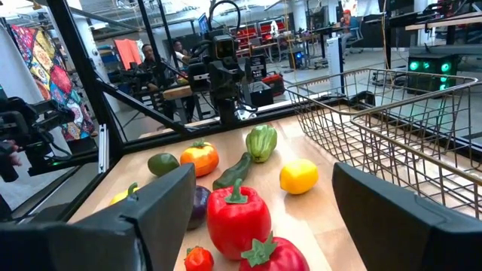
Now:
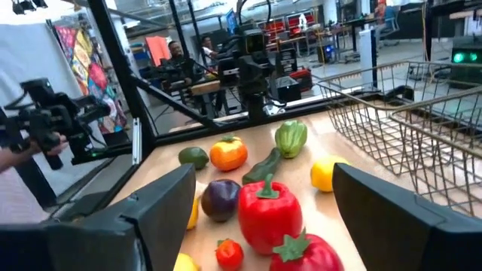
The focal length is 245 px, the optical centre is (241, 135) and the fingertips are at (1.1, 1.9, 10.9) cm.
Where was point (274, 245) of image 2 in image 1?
[242, 250]
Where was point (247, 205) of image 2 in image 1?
[216, 211]
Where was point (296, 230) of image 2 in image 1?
[264, 234]
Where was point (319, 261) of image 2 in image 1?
[285, 264]
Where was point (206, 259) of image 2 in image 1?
[175, 268]
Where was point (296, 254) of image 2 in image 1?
[263, 258]
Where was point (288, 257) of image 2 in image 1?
[256, 262]
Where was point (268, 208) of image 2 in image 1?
[237, 213]
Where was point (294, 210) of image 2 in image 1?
[263, 214]
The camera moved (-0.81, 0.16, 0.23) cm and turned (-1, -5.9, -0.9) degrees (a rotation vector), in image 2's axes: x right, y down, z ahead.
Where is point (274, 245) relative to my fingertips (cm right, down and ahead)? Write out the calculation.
Same point in image 1: (242, 250)
Lens distortion: small
Without the rotation = (242, 250) rotated by (1, 5.9, 0.9) degrees = (265, 246)
Shift in x = 265 - 274 = -9 px, too small to triangulate
Estimated depth: about 28.4 cm
Right of the camera = (x - centre x) * depth / focal length = (274 - 241) * 28.4 / 245 = 3.8 cm
Down from the camera = (y - centre y) * depth / focal length = (245 - 135) * 28.4 / 245 = 12.8 cm
Offset = (right, down, depth) - fingertips = (3.8, 12.8, 28.4) - (1.1, 1.9, 10.9) = (2.7, 10.9, 17.5) cm
If I closed now, would that point be between the fingertips? no
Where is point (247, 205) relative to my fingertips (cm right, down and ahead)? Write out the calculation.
Same point in image 1: (216, 211)
Lens distortion: small
Without the rotation = (216, 211) rotated by (1, 5.9, 0.9) degrees = (240, 206)
Shift in x = 240 - 247 = -7 px, too small to triangulate
Estimated depth: about 28.6 cm
Right of the camera = (x - centre x) * depth / focal length = (247 - 241) * 28.6 / 245 = 0.7 cm
Down from the camera = (y - centre y) * depth / focal length = (205 - 135) * 28.6 / 245 = 8.2 cm
Offset = (right, down, depth) - fingertips = (0.7, 8.2, 28.6) - (1.1, 1.9, 10.9) = (-0.4, 6.3, 17.7) cm
If I closed now, would that point be between the fingertips? no
